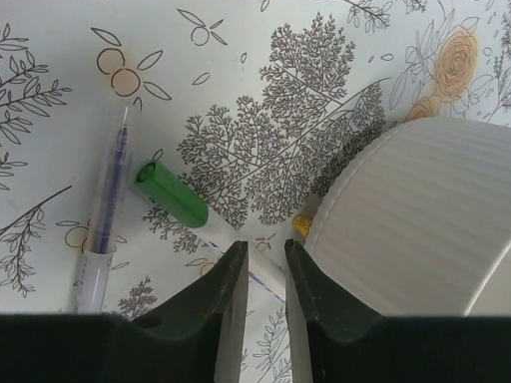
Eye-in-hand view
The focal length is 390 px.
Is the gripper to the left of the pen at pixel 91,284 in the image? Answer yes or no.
no
